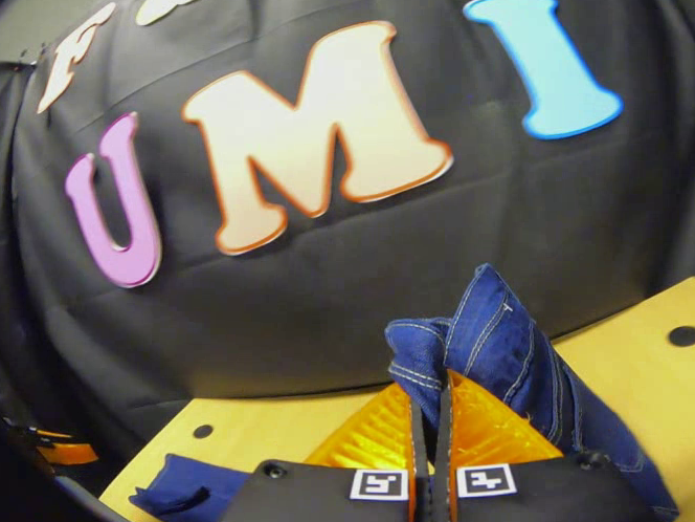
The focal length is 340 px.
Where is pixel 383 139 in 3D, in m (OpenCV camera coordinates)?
(0.049, -0.206, 0.473)

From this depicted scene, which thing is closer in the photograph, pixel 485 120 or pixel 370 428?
pixel 370 428

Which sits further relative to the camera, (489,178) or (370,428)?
(489,178)

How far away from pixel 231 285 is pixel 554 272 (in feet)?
1.911

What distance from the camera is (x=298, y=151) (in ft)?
1.655

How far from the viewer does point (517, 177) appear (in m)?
0.448

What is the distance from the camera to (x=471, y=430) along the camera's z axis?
0.089m

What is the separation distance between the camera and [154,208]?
0.603 meters

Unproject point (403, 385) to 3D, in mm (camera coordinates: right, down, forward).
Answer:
(20, 56, 124)

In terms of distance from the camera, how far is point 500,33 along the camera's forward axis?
383 mm

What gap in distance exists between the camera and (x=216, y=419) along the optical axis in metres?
0.744

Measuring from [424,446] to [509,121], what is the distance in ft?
1.654

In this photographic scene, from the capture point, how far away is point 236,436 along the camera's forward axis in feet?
2.165

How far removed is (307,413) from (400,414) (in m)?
0.657

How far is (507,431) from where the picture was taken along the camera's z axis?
0.274 feet

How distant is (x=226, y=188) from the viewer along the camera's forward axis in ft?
1.808

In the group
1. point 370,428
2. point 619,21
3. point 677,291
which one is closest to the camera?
point 370,428

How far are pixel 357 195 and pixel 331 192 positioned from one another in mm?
42

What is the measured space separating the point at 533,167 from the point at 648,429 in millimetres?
493

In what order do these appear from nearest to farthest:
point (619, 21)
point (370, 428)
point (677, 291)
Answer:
point (370, 428)
point (619, 21)
point (677, 291)

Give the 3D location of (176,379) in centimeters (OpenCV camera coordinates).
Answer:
(-49.5, 37.6, 79.5)

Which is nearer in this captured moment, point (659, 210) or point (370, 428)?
point (370, 428)

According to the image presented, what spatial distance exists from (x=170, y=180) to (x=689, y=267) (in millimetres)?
1096
